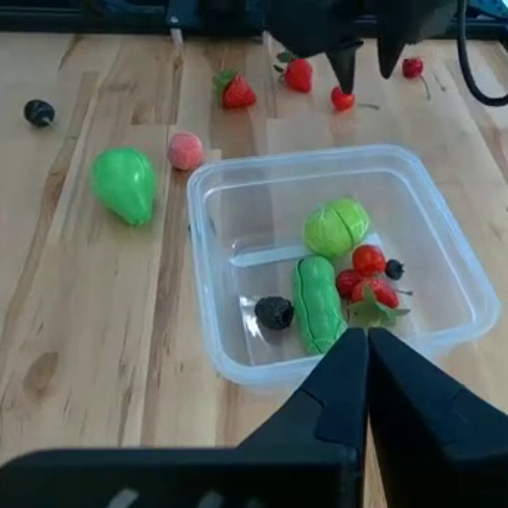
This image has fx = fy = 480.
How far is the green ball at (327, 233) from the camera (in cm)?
36.9
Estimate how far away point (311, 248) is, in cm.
36.6
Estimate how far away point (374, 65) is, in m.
0.571
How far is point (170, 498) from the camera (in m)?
0.036
